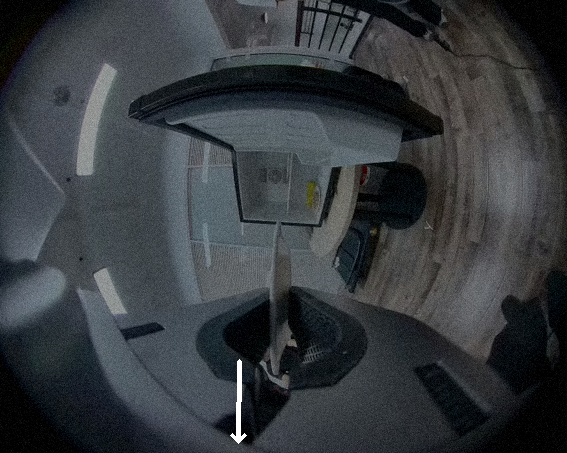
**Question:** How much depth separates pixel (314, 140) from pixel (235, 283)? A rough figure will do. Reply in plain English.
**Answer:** Compared with pixel (314, 140), pixel (235, 283) is farther from the lens by 164 centimeters.

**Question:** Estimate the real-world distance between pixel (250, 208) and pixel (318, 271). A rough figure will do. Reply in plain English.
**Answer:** Going straight from pixel (250, 208) to pixel (318, 271) covers 155 centimeters.

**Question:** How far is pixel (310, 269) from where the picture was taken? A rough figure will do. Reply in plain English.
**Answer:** The estimated depth of pixel (310, 269) from the camera is 188 centimeters.

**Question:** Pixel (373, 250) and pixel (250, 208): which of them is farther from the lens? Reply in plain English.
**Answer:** As for pixel (373, 250) and pixel (250, 208), the farther away is pixel (373, 250).

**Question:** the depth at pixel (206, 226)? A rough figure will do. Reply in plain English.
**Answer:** The camera is separated from pixel (206, 226) by 175 centimeters.

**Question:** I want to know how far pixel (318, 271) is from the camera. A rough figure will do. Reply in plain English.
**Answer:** Seen from the camera, pixel (318, 271) lies at a depth of 189 centimeters.

